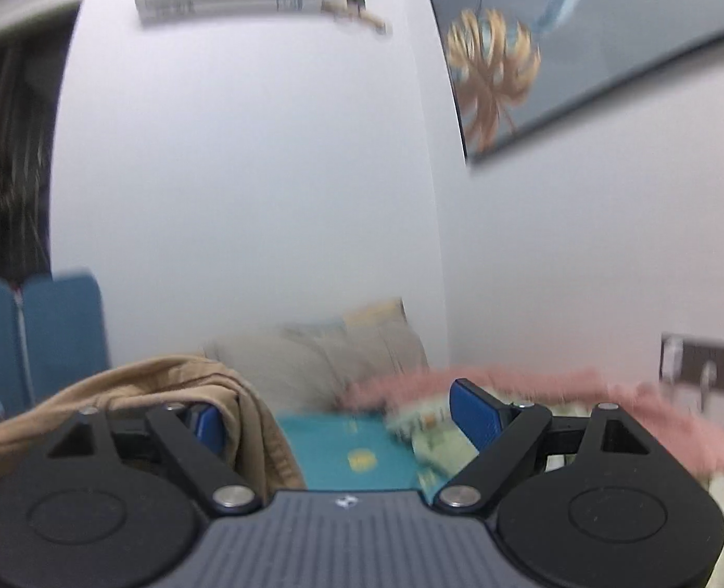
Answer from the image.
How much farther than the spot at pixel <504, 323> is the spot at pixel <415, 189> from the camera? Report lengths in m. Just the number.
0.34
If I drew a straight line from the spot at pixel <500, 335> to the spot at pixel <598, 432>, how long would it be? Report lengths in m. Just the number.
1.17
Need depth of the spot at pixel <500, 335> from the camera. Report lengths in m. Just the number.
1.17
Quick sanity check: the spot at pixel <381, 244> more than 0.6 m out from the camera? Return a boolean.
True
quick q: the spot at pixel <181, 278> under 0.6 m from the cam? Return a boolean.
False
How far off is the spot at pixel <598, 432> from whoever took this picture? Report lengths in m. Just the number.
0.07
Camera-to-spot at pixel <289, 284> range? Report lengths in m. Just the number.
1.36
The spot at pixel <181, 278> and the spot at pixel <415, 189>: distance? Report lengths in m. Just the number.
0.95
